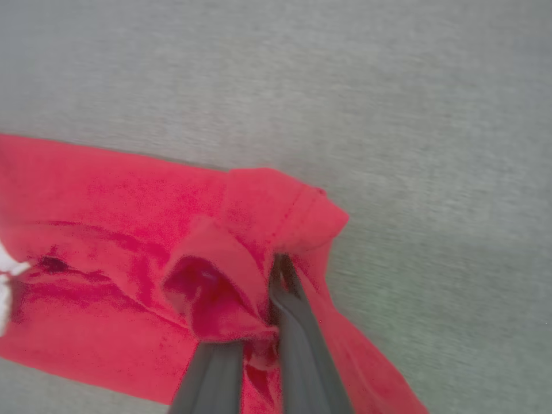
Question: Work out how far the surface at [395, 176] is from the camera's viewpoint.
Answer: The image puts the surface at [395, 176] at a depth of 5.9 inches.

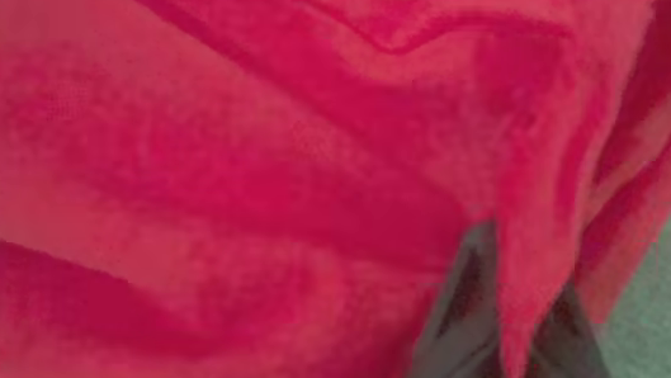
Question: Work out how far the surface at [445, 20] is from the camera's viewpoint.
Answer: The image puts the surface at [445, 20] at a depth of 4.1 inches.

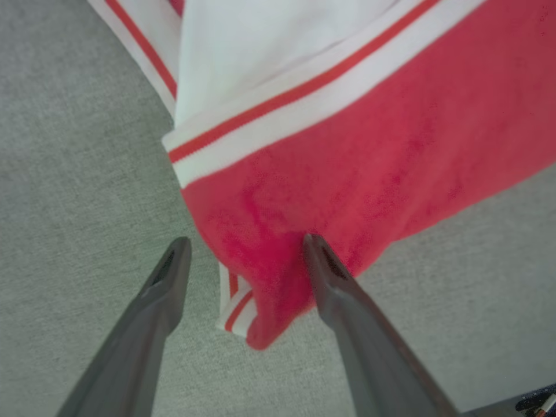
Question: Work out how far the surface at [499, 73] is from the camera's viewpoint.
Answer: The image puts the surface at [499, 73] at a depth of 4.7 inches.

